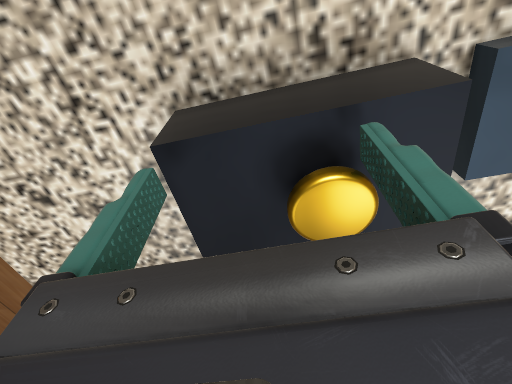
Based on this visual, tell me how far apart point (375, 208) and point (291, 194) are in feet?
0.157

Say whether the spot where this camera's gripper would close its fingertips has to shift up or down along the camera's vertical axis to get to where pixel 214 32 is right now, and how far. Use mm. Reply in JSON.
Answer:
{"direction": "up", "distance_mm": 92}

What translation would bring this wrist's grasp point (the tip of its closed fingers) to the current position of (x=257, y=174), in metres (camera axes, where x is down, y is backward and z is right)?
(0.005, -0.025, 0.001)

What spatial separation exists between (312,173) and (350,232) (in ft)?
0.150

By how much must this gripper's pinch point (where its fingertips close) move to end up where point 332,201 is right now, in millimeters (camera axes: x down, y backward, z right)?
(21, -1, 43)

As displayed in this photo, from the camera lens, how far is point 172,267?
69 millimetres

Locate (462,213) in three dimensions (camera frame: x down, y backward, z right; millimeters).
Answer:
(6, -78, 58)

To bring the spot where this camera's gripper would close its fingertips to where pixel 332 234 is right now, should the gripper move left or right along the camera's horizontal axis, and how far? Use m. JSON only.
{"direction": "right", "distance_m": 0.046}

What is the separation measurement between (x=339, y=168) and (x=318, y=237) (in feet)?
0.150

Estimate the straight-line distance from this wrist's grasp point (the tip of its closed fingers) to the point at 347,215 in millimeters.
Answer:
61

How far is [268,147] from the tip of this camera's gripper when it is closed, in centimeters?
1.9

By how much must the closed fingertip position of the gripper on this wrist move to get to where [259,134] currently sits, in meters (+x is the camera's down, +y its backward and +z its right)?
(-0.017, -0.009, 0.002)

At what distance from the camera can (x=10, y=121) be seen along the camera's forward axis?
224mm

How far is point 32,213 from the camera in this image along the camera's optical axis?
0.280 m

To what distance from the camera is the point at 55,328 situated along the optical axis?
6.2 cm

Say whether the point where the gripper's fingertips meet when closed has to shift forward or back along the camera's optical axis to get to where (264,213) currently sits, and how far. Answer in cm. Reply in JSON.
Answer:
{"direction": "forward", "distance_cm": 4.4}

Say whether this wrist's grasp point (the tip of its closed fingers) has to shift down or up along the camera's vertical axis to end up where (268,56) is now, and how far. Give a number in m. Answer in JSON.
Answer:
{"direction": "up", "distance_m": 0.080}

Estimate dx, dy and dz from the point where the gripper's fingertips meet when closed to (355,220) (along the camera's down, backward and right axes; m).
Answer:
(0.033, -0.009, 0.058)

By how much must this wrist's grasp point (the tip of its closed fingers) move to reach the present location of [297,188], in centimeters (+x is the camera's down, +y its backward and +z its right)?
(1.4, -0.1, 2.3)

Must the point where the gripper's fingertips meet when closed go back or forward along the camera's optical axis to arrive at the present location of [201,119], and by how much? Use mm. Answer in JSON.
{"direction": "forward", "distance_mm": 35}
